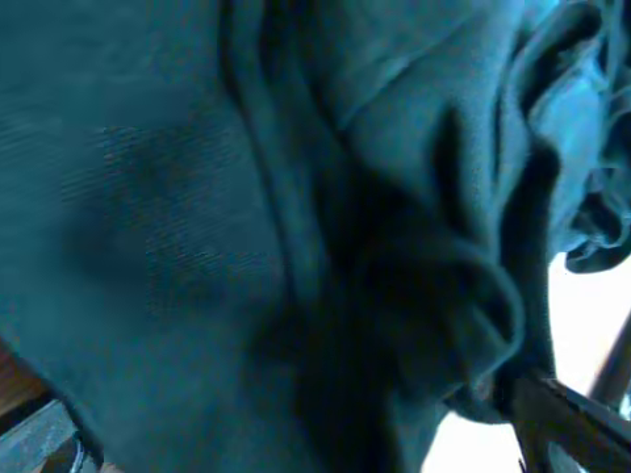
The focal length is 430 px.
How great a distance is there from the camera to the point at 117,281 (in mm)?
93

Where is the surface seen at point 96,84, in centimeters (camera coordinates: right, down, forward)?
(-4.3, -3.0, 8.2)

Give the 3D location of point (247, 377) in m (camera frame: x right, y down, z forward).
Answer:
(-0.019, 0.039, 0.118)

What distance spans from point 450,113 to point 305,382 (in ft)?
0.288

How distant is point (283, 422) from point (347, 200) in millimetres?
68

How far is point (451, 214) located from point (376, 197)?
2.2cm

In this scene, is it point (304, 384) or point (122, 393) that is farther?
point (304, 384)

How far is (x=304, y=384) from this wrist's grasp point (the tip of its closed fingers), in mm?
34

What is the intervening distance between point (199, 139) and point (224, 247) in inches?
1.04

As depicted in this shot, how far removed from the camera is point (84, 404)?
0.278 ft

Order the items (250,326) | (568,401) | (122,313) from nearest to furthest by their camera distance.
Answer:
(568,401) → (122,313) → (250,326)

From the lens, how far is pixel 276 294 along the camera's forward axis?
11.8 cm

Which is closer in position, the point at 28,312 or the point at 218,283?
the point at 28,312

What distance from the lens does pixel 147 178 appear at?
92 millimetres

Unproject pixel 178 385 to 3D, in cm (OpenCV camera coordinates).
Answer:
(-3.4, 3.7, 10.6)

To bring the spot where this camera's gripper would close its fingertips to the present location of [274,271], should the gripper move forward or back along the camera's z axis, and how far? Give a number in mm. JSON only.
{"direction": "forward", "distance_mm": 20}

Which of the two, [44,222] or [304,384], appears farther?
[304,384]

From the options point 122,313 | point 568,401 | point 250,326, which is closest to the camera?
point 568,401

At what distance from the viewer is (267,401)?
0.123m

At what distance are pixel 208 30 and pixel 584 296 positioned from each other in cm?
36.9

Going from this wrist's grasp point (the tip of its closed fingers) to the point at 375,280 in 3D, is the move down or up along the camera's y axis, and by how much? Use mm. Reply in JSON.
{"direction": "up", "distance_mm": 21}

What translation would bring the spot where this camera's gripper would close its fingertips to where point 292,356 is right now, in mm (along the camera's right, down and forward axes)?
(-6, 1, 29)

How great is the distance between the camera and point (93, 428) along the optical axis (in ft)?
0.288

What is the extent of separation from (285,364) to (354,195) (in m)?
0.053

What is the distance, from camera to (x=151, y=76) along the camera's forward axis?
88mm

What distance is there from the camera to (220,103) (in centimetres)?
9.8

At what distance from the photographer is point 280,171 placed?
4.31 inches
